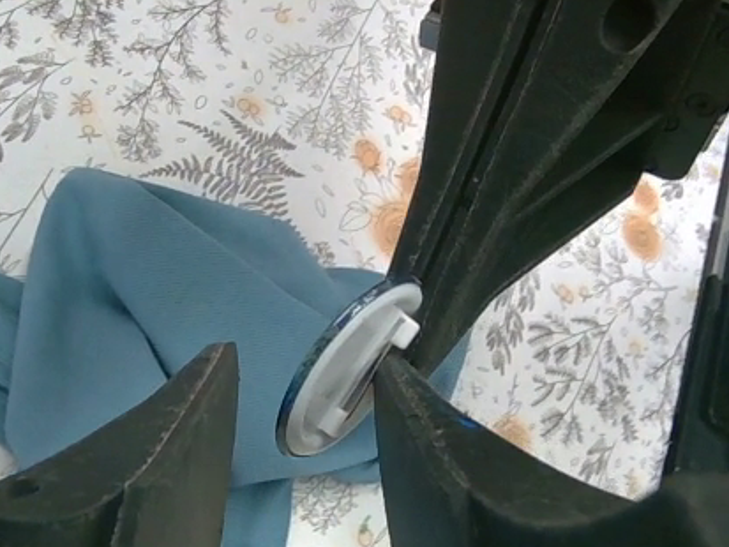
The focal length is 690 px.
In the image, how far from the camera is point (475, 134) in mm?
134

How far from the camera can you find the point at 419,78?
0.487 meters

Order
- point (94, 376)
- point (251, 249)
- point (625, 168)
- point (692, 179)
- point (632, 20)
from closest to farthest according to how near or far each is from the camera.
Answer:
point (632, 20) → point (625, 168) → point (94, 376) → point (251, 249) → point (692, 179)

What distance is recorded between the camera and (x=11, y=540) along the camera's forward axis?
4.1 centimetres

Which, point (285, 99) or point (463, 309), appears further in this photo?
point (285, 99)

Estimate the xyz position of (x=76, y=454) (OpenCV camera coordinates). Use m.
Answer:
(-0.037, 0.023, 0.085)

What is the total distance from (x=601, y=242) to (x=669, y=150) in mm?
367

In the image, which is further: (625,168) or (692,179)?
(692,179)

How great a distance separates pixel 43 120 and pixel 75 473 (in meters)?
0.313

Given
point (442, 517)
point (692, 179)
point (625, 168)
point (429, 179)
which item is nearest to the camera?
point (442, 517)

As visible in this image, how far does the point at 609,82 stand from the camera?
4.75 inches

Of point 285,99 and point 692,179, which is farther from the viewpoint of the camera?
point 692,179

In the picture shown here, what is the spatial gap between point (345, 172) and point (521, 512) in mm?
371

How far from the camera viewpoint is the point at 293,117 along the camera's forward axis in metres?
0.422

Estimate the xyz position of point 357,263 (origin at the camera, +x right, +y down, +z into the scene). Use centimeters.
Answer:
(-0.5, -0.6, 40.8)

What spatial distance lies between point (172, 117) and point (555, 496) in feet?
1.148

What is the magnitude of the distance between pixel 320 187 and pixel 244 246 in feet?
0.357

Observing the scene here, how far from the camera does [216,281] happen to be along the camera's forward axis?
293mm

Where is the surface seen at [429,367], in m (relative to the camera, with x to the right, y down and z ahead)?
(0.014, 0.020, 0.151)

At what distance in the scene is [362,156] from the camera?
438mm

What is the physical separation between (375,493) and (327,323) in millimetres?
105

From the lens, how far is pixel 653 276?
538 mm

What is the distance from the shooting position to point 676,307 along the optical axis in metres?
0.539
